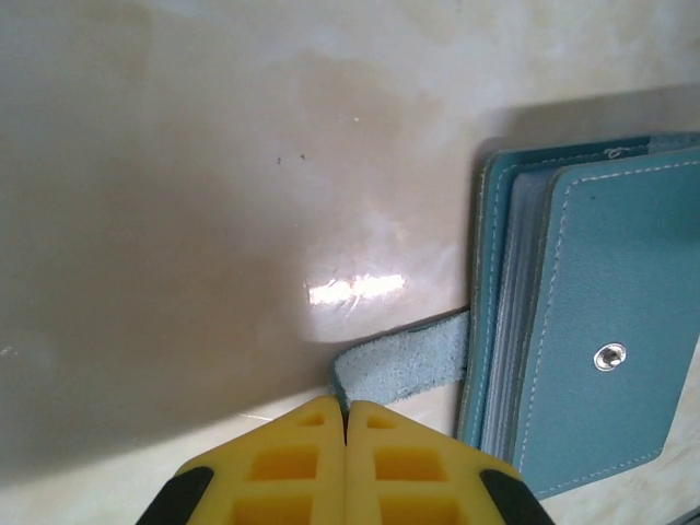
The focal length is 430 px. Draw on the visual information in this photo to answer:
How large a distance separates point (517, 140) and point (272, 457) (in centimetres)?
8.9

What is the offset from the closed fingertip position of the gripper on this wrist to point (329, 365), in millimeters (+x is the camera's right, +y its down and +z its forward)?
(-4, -10, 12)

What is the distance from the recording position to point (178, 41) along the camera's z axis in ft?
0.229

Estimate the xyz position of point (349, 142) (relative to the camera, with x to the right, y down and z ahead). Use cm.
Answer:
(0.1, -2.5, 8.8)

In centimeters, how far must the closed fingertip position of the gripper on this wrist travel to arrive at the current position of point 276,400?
1.9

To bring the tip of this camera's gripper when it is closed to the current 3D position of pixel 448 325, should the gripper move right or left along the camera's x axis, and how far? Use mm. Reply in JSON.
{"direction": "right", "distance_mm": 27}

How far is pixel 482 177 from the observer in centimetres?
10.2

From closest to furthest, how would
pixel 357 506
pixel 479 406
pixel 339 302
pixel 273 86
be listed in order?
pixel 357 506
pixel 273 86
pixel 339 302
pixel 479 406

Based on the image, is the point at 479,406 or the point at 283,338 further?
the point at 479,406

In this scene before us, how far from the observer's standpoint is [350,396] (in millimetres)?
109

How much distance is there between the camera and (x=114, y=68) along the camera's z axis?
0.068 metres

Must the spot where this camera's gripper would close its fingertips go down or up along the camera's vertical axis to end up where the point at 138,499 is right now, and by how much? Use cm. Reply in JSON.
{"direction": "down", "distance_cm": 1.9}

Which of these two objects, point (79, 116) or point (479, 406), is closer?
point (79, 116)

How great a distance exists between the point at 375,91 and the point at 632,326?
0.306 feet

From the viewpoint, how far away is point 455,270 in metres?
0.111

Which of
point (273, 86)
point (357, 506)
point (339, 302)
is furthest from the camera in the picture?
point (339, 302)

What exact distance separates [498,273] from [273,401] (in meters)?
0.064

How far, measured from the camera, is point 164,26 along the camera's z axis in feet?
0.224

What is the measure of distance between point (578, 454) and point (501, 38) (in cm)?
11.9

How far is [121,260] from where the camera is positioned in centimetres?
7.8

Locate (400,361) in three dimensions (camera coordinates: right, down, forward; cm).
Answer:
(1.5, 2.5, 11.2)

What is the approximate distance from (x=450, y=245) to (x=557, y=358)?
0.041 meters

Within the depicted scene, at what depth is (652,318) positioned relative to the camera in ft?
0.383

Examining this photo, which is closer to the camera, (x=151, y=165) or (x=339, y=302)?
(x=151, y=165)

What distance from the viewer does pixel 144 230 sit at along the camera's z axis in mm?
78

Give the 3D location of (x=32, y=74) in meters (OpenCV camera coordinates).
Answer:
(-0.047, -0.029, 0.064)
